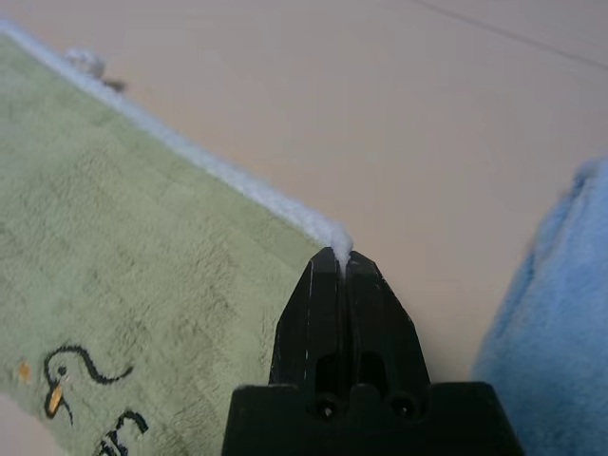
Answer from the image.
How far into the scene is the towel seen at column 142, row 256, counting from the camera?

~142 mm

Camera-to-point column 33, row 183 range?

~167 mm

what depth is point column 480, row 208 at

~181 mm

